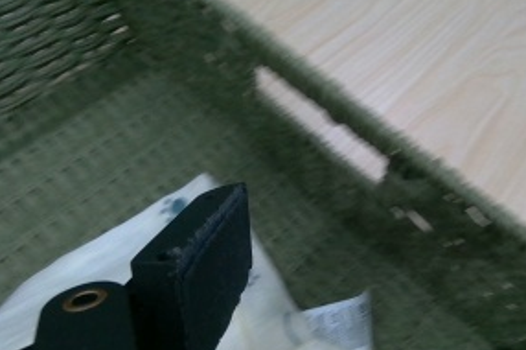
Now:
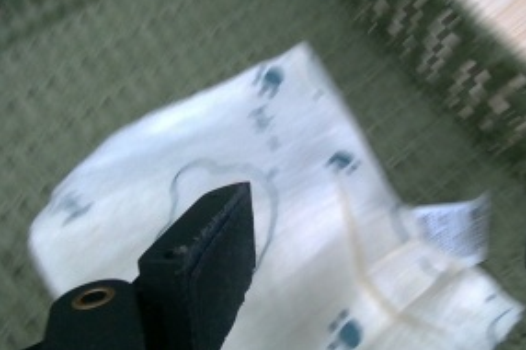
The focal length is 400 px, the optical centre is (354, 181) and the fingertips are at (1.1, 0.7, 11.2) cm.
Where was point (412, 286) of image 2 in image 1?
out of view
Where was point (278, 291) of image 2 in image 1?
out of view
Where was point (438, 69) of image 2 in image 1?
[319, 184]
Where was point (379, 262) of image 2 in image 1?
out of view
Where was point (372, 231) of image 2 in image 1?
[266, 341]
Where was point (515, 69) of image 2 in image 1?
[366, 189]
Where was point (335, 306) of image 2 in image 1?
out of view
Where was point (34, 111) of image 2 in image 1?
out of view
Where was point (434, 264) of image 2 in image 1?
out of view
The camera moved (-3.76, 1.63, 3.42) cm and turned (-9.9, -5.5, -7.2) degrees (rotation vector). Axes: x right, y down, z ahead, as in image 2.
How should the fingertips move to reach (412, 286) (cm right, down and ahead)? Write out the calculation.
Same point in image 1: out of view, so can't triangulate
Estimated depth ~ 17.2 cm
Right of the camera = (x - centre x) * depth / focal length = (412 - 354) * 17.2 / 400 = 2.5 cm
Down from the camera = (y - centre y) * depth / focal length = (286 - 181) * 17.2 / 400 = 4.5 cm
From the fingertips = (right, down, depth) - fingertips = (2.5, 4.5, 17.2) - (1.1, 0.7, 11.2) = (1.4, 3.8, 6.0) cm
Would closing now pinch that exact spot? no
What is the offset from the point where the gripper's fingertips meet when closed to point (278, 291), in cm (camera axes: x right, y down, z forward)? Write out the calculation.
Same point in image 1: out of view, so can't triangulate
Estimated depth ~ 16.5 cm
Right of the camera = (x - centre x) * depth / focal length = (278 - 354) * 16.5 / 400 = -3.1 cm
Down from the camera = (y - centre y) * depth / focal length = (291 - 181) * 16.5 / 400 = 4.5 cm
From the fingertips = (right, down, depth) - fingertips = (-3.1, 4.5, 16.5) - (1.1, 0.7, 11.2) = (-4.2, 3.8, 5.3) cm
Would closing now pinch that exact spot? no
